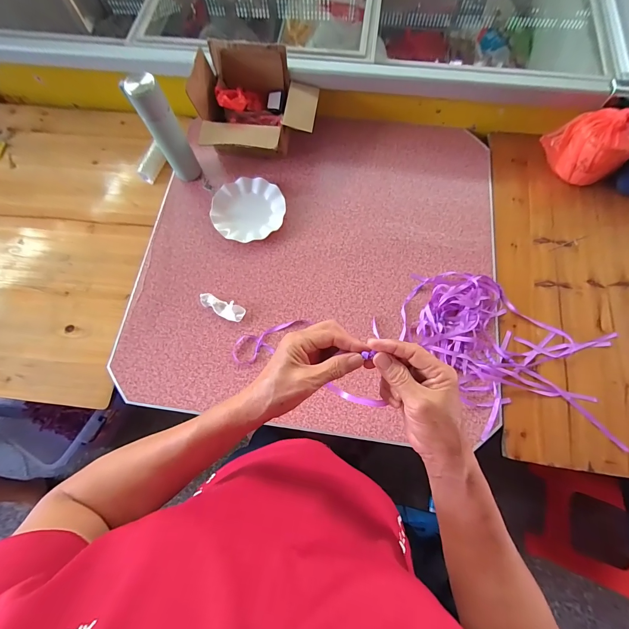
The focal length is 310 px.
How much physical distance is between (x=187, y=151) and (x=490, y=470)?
155.4 cm

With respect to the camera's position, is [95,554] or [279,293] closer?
[95,554]

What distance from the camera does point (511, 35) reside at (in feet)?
3.489

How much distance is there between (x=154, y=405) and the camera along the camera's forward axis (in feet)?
2.155

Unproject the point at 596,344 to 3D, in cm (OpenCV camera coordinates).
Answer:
(59.9, 6.3, 65.3)

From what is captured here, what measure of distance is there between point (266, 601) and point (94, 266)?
877 mm

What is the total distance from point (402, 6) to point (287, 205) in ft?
3.581

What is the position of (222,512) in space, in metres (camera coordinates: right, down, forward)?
(-0.073, 0.157, 0.244)

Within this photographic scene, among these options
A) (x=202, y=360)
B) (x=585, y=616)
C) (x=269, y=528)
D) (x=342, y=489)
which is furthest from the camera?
(x=585, y=616)

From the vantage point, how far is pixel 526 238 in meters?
0.743

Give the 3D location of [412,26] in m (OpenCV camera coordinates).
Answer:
(0.357, -1.051, 1.123)

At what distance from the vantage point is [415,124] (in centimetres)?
83.7

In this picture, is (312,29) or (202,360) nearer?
(202,360)

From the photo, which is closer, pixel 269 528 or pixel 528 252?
pixel 269 528

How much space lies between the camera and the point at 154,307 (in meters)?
0.715

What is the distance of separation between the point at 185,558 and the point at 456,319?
0.639m

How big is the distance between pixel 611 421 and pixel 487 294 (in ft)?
1.116

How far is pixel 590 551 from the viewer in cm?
93.3

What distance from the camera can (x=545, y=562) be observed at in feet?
3.477

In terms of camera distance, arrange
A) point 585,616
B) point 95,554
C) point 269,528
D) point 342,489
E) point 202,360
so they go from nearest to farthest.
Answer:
point 95,554, point 269,528, point 342,489, point 202,360, point 585,616

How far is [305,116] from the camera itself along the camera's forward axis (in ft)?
2.443

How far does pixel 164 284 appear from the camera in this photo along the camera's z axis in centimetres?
73.3

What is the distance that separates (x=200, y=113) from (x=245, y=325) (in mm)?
508
